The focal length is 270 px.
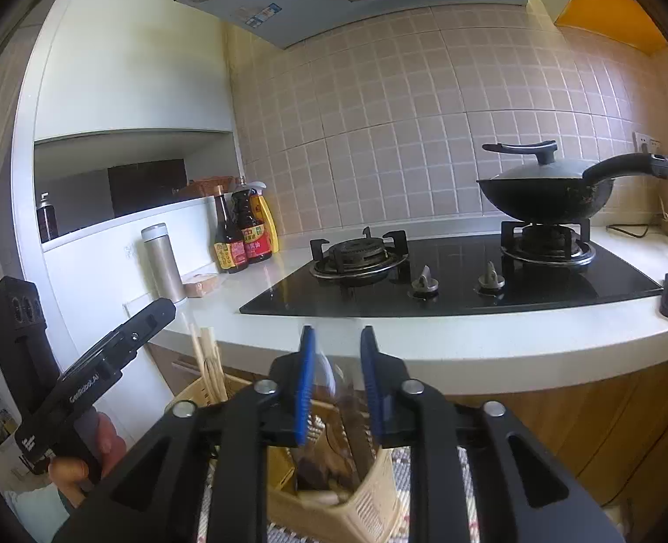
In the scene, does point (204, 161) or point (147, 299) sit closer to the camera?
point (147, 299)

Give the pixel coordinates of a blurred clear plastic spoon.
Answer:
(327, 374)

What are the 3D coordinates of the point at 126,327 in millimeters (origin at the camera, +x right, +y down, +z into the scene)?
(-137, 37, 136)

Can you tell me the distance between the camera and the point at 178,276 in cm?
58.2

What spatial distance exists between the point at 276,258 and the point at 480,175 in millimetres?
681

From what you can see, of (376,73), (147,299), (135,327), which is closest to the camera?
(135,327)

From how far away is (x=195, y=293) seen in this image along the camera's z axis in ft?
1.984

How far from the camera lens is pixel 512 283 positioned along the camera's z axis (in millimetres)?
339

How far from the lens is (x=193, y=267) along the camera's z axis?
74.0 centimetres

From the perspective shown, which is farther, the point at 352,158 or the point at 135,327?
the point at 352,158

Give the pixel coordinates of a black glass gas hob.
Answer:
[463,280]

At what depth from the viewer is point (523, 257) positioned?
407mm

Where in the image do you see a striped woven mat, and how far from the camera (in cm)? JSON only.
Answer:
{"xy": [401, 468], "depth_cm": 22.4}

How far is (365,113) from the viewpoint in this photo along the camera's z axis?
0.726 meters

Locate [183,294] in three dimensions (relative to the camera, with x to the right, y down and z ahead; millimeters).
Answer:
(-374, 56, 596)

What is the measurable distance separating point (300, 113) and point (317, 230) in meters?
0.421

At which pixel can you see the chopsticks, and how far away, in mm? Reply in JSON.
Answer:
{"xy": [207, 363], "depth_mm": 225}

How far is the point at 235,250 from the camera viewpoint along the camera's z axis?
2.531 ft

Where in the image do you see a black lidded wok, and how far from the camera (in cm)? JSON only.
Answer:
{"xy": [546, 188], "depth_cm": 30.3}

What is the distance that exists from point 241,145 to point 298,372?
1.045 meters

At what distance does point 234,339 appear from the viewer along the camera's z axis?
0.364 meters

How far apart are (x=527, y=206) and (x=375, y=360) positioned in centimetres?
43.5
